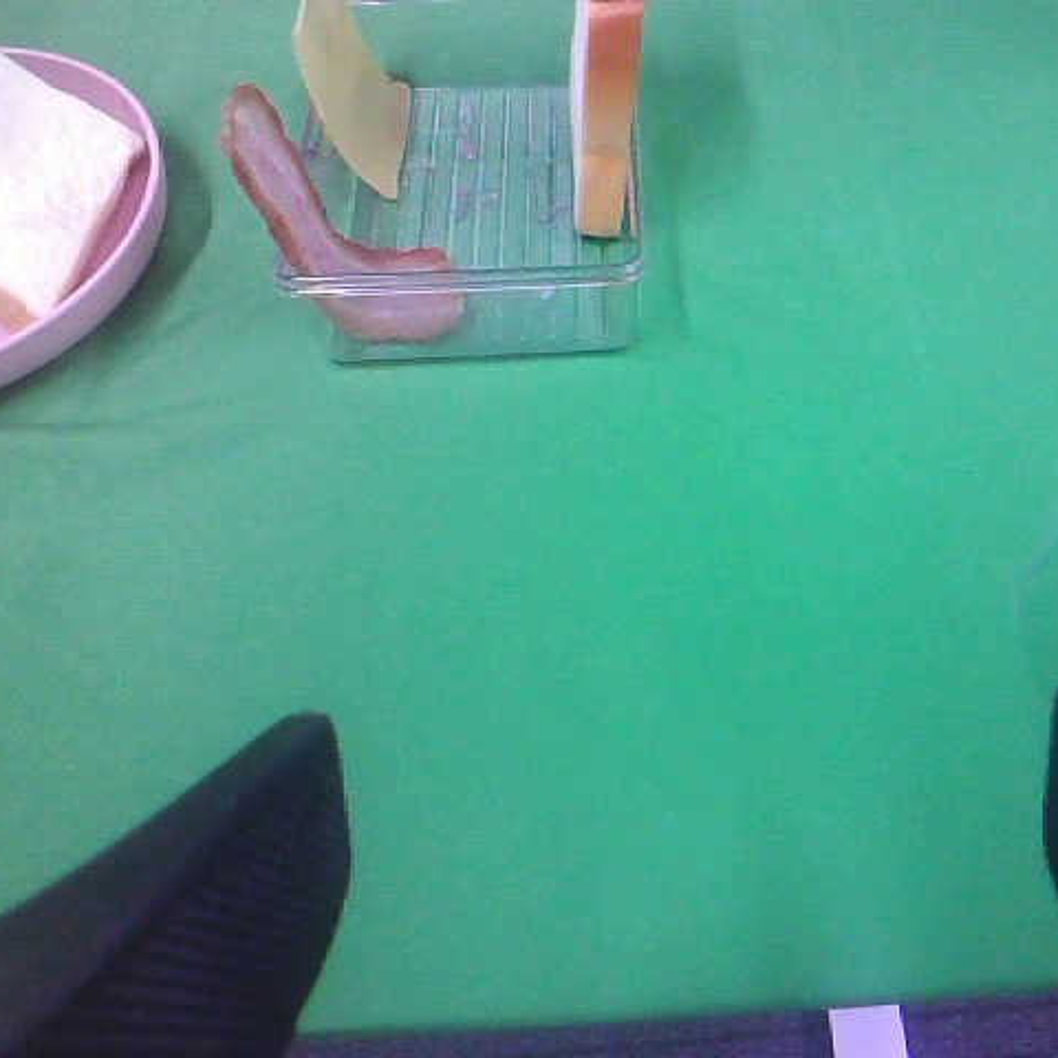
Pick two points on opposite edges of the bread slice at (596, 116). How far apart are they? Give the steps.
Real size ≈ 2.3 cm
Endpoints: (571, 114), (631, 119)
Size in the image = √((631 − 571)² + (119 − 114)²) = 60 px
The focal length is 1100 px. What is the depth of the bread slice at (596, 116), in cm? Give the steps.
Distance from the camera = focal length × real size / size in the image = 1100 × 2.3 / 60 = 42.2 cm
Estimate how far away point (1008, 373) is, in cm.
43.5
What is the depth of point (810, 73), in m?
0.542
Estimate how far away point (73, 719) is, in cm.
35.3
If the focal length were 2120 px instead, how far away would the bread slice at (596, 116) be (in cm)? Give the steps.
Distance from the camera = focal length × real size / size in the image = 2120 × 2.3 / 60 = 81.3 cm
